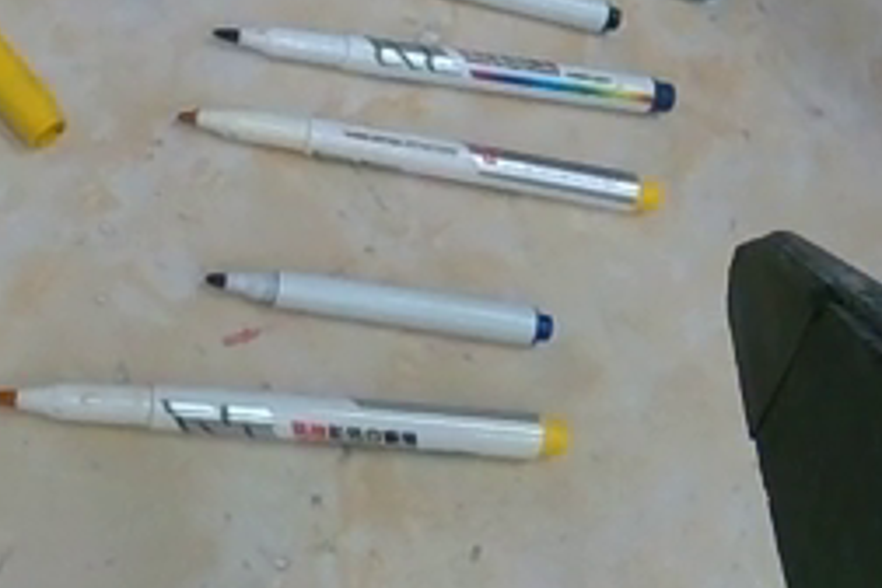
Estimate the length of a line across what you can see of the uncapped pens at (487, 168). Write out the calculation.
Physical size ≈ 13.2 cm
Edges: (179, 117), (656, 196)
Size in pixels = √((656 - 179)² + (196 - 117)²) = 483 px
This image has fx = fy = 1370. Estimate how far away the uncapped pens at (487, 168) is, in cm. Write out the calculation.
Distance = focal length × physical size / size in pixels = 1370 × 13.2 / 483 = 37.4 cm
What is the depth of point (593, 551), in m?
0.32
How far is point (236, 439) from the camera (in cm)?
31.1
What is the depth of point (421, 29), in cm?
39.7
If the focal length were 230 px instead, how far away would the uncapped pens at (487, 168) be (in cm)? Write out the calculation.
Distance = focal length × physical size / size in pixels = 230 × 13.2 / 483 = 6.3 cm
